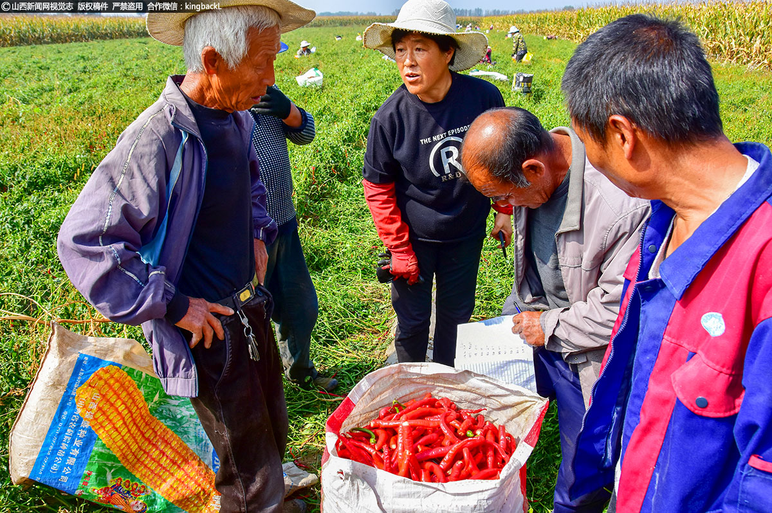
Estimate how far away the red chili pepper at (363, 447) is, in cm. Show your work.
Endpoints: (349, 439), (376, 453)
Actual size ≈ 13.1 cm
Size in pixels = √((376 − 349)² + (453 − 439)²) = 30 px
Focal length ≈ 510 px
Distance = focal length × actual size ÷ size in pixels = 510 × 13.1 ÷ 30 = 222.7 cm
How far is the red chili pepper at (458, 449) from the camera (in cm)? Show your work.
Endpoints: (440, 466), (481, 436)
Actual size ≈ 21.2 cm
Size in pixels = √((481 − 440)² + (466 − 436)²) = 51 px
Distance = focal length × actual size ÷ size in pixels = 510 × 21.2 ÷ 51 = 212.0 cm
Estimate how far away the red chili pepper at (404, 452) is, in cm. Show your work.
Endpoints: (405, 420), (405, 476)
Actual size ≈ 23.6 cm
Size in pixels = 476 − 420 = 56 px
Distance = focal length × actual size ÷ size in pixels = 510 × 23.6 ÷ 56 = 214.9 cm
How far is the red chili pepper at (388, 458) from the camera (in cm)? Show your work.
Endpoints: (386, 445), (389, 472)
Actual size ≈ 11.4 cm
Size in pixels = √((389 − 386)² + (472 − 445)²) = 27 px
Distance = focal length × actual size ÷ size in pixels = 510 × 11.4 ÷ 27 = 215.3 cm
